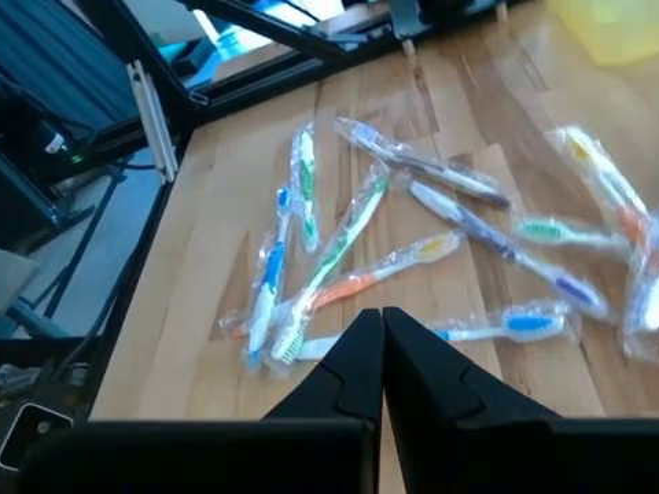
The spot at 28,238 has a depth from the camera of 250.7 cm.
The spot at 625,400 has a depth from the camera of 21.1 cm.
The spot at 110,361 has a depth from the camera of 38.4 cm.
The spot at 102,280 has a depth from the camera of 197.8 cm.
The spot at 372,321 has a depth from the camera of 9.4 cm.
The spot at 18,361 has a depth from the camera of 81.8 cm.
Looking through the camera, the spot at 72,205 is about 262.4 cm away.
